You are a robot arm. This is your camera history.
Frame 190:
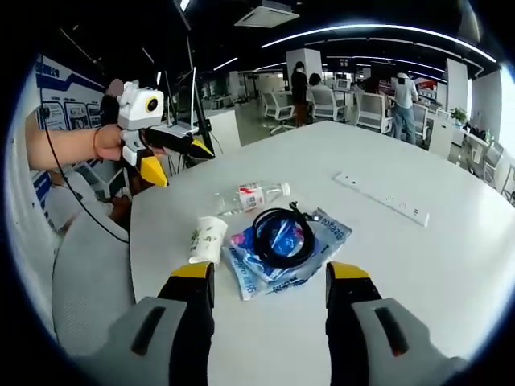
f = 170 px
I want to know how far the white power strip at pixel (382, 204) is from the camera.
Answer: Approximately 34.5 centimeters.
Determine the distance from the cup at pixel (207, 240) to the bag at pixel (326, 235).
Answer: Approximately 21.0 centimeters.
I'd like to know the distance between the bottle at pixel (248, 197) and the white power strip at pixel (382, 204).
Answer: I'd say 32.4 centimeters.
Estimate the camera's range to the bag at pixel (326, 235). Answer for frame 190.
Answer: Somewhere near 29.0 centimeters.
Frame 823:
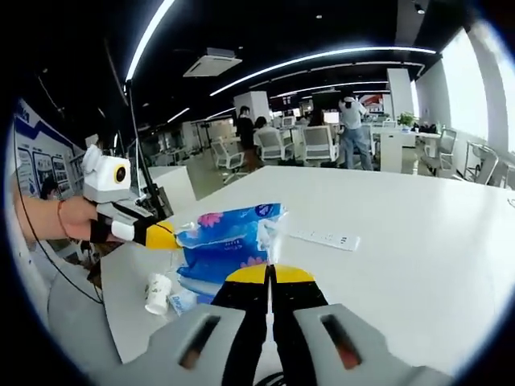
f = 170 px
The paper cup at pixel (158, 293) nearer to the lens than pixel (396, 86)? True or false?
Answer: True
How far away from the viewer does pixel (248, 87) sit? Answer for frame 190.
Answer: 488.2 centimeters.
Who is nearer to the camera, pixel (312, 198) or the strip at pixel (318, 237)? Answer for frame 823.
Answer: The strip at pixel (318, 237) sits closer.
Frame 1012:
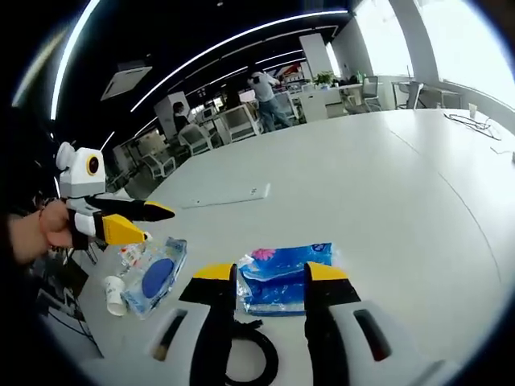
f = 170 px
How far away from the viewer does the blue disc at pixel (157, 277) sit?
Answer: Roughly 27.0 centimeters from the viewpoint.
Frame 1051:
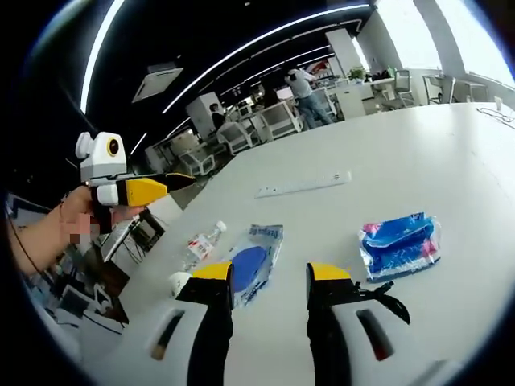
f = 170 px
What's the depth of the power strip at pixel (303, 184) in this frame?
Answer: Looks like 49.2 centimeters.
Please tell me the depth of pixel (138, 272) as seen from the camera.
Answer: It's 46.0 centimeters away.
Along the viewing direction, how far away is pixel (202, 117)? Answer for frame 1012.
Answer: 347.5 centimeters from the camera.
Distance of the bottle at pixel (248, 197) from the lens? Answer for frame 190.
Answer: About 36.4 centimeters from the camera.
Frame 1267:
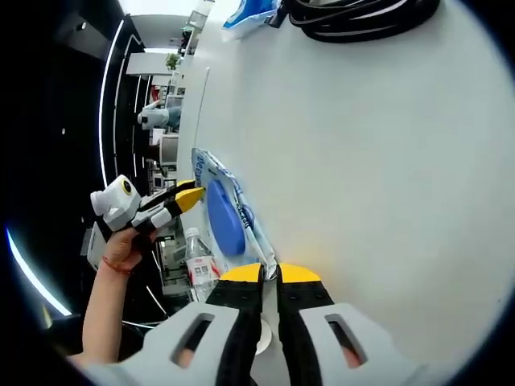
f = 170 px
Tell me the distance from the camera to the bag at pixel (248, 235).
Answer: 14.3 centimeters or so.
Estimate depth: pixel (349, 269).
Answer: Approximately 7.2 centimeters.
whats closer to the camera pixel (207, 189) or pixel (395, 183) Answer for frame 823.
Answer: Pixel (395, 183) is closest.
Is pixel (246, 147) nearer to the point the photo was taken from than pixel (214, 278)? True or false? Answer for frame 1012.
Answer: False
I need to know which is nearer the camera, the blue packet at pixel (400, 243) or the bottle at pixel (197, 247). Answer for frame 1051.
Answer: Closer: the blue packet
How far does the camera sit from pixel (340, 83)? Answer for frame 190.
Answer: It's 288.6 centimeters away.
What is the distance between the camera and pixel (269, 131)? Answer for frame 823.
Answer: The camera is 288.8 centimeters from pixel (269, 131).
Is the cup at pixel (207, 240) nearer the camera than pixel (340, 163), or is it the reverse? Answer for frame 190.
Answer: the cup at pixel (207, 240)
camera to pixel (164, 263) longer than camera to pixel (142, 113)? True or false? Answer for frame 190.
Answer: True
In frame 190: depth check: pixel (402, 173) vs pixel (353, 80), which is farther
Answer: The farther one is pixel (353, 80).
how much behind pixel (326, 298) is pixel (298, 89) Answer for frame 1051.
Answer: 223.3 centimeters, approximately.
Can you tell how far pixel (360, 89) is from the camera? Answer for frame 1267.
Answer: 6.1 centimeters.
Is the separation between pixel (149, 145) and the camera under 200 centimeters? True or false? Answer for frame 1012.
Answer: False
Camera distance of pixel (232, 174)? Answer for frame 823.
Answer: It's 368.1 centimeters away.
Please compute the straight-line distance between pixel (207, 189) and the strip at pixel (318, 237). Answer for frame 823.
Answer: That's roughly 320.5 centimeters.
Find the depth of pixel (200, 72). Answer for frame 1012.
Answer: The depth is 460.2 centimeters.
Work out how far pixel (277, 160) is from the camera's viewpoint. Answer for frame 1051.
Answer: The camera is 75.6 centimeters from pixel (277, 160).
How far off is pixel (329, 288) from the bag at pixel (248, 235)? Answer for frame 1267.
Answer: Roughly 8.2 centimeters in a straight line.
